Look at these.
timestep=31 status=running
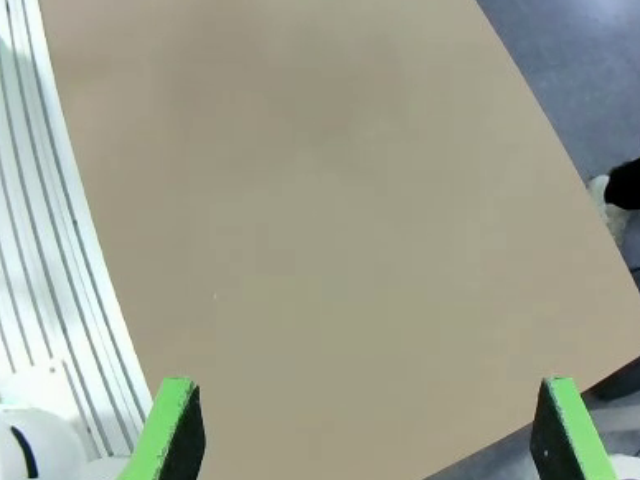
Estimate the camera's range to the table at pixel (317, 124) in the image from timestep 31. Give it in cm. That's 72.6cm.
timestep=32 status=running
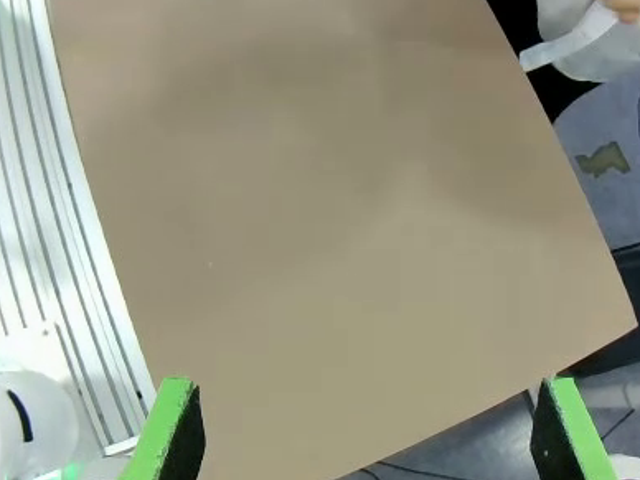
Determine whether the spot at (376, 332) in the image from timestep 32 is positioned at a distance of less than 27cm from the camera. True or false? false
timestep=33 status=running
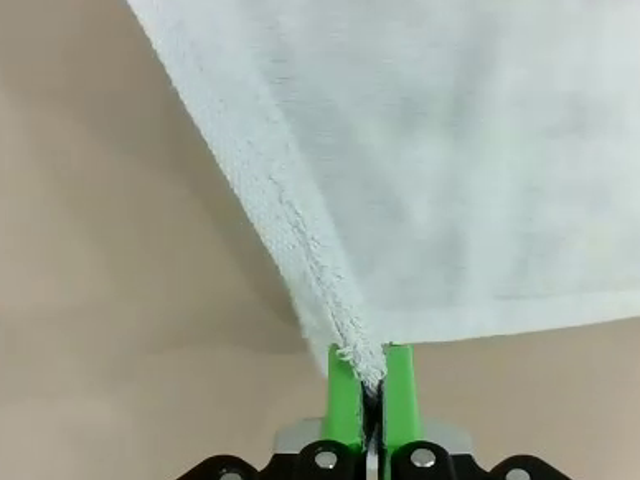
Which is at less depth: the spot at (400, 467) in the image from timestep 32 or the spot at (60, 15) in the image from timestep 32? The nearer one is the spot at (60, 15) in the image from timestep 32.
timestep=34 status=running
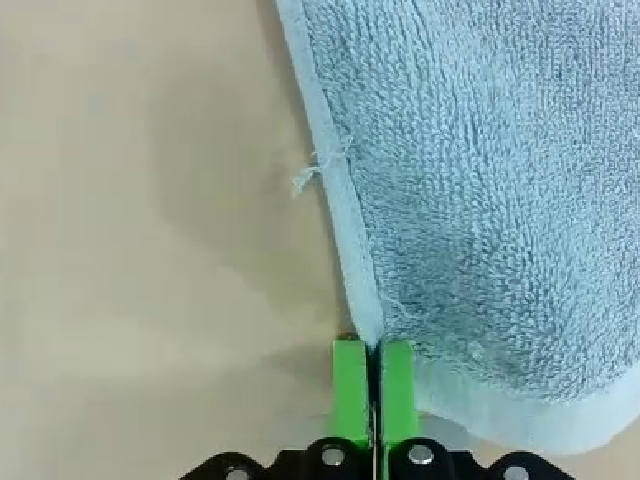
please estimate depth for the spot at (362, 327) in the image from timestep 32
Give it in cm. Looks like 67.2cm.
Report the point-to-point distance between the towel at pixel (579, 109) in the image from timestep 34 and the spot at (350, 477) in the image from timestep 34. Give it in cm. 10.0cm or so.
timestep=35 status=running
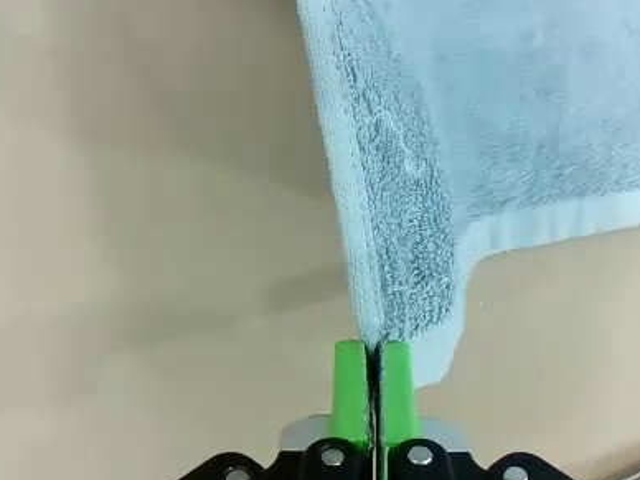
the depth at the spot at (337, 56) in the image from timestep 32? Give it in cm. 75.0cm.
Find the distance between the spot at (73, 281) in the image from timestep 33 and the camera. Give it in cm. It's roughly 22.2cm from the lens.
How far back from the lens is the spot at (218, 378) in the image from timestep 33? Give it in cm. Maybe 24.5cm.
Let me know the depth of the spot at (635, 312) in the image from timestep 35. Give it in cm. The spot at (635, 312) in the image from timestep 35 sits about 29.4cm away.
